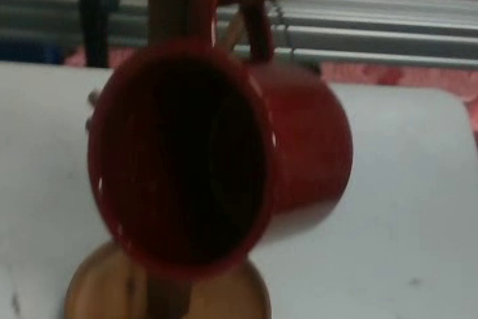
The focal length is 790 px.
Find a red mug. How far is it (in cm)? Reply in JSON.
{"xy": [212, 145], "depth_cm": 41.9}
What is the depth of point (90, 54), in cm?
83.2
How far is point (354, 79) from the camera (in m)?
1.118
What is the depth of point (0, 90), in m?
0.721
